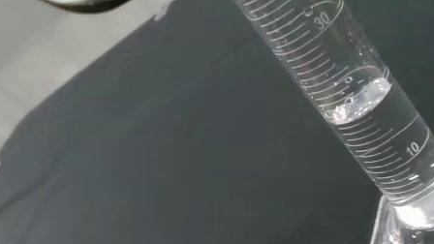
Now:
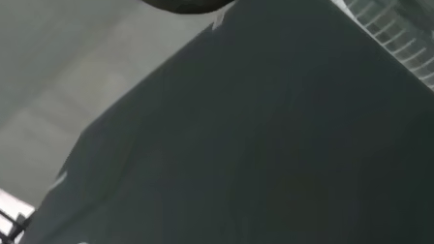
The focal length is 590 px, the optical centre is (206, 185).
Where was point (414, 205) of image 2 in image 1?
[318, 203]
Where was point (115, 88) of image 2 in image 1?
[65, 81]
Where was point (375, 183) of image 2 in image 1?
[285, 180]
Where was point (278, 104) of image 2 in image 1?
[206, 99]
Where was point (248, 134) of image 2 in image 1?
[175, 128]
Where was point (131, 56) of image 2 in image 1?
[81, 49]
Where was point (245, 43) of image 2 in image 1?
[183, 37]
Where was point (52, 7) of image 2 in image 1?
out of view
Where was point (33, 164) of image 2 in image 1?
out of view
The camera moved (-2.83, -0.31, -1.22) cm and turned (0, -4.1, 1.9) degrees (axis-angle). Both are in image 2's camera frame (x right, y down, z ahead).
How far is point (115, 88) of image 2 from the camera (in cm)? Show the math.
In image 1: (65, 81)
Lens distortion: small
Corrected for the turn = (65, 81) rotated by (0, 4.1, -1.9) degrees = (106, 86)
Parallax in x = 106 - 115 = -9 px, too small to triangulate
Estimated depth ≈ 199.4 cm
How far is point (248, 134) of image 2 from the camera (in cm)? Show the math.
In image 1: (175, 128)
Lens distortion: small
Corrected for the turn = (175, 128) rotated by (0, 4.1, -1.9) degrees = (215, 128)
Parallax in x = 215 - 248 = -33 px
Pixels from centre = 215 - 206 = 9 px
Depth = (focal length * move right - pixels from centre * move ahead) / parallax = (590 * (-2.83) - 9 * (-1.22)) / (-33) = (-1669.7 - (-10.98)) / (-33) = -1658.72 / (-33) = 50.3 cm
